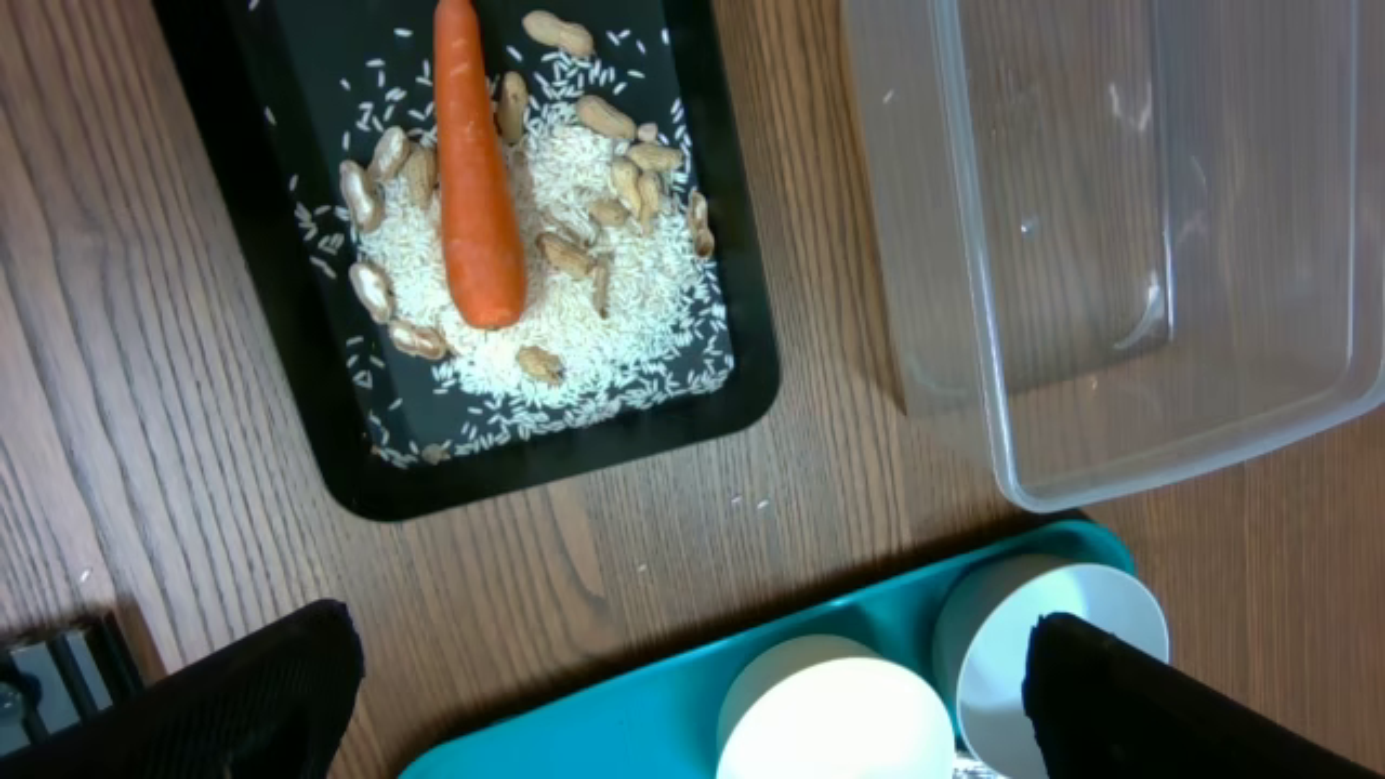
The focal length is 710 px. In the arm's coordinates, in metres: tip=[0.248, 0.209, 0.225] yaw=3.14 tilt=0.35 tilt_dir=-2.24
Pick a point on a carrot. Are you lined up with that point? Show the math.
Carrot: at (483, 247)
Going straight down, the gripper lands at: (581, 375)
Offset right in the picture: about -0.037 m
Offset up in the picture: about 0.055 m
Picture right, in the arm's axes = (cos(yaw), sin(yaw)) = (cos(3.14), sin(3.14)) = (-1.000, 0.002)
Picture up, in the arm's axes = (-sin(yaw), cos(yaw)) = (-0.002, -1.000)
Move = offset right * picture right + offset up * picture up = -0.037 * (-1.000, 0.002) + 0.055 * (-0.002, -1.000) = (0.037, -0.055) m
Target = tip + move = (0.248, 0.209) + (0.037, -0.055) = (0.285, 0.154) m
Length of the move = sqrt(0.037^2 + (-0.055)^2) = 0.066 m
Lined up (within 0.02 m)? 0.066 >= 0.02, so no
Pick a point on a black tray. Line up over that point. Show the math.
Black tray: at (243, 63)
Going straight down, the gripper lands at: (581, 375)
Offset right in the picture: about -0.125 m
Offset up in the picture: about 0.124 m
Picture right, in the arm's axes = (cos(yaw), sin(yaw)) = (cos(3.14), sin(3.14)) = (-1.000, 0.002)
Picture up, in the arm's axes = (-sin(yaw), cos(yaw)) = (-0.002, -1.000)
Move = offset right * picture right + offset up * picture up = -0.125 * (-1.000, 0.002) + 0.124 * (-0.002, -1.000) = (0.125, -0.124) m
Target = tip + move = (0.248, 0.209) + (0.125, -0.124) = (0.373, 0.085) m
Length of the move = sqrt(0.125^2 + (-0.124)^2) = 0.176 m
Already lined up (within 0.02 m)? 0.176 >= 0.02, so no
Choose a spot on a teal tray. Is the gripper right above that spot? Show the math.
Teal tray: at (632, 728)
Going straight down, the gripper lands at: (581, 375)
Offset right in the picture: about 0.022 m
Offset up in the picture: about -0.181 m
Picture right, in the arm's axes = (cos(yaw), sin(yaw)) = (cos(3.14), sin(3.14)) = (-1.000, 0.002)
Picture up, in the arm's axes = (-sin(yaw), cos(yaw)) = (-0.002, -1.000)
Move = offset right * picture right + offset up * picture up = 0.022 * (-1.000, 0.002) + (-0.181) * (-0.002, -1.000) = (-0.022, 0.181) m
Target = tip + move = (0.248, 0.209) + (-0.022, 0.181) = (0.226, 0.390) m
Length of the move = sqrt((-0.022)^2 + 0.181^2) = 0.182 m
Lined up (within 0.02 m)? 0.182 >= 0.02, so no
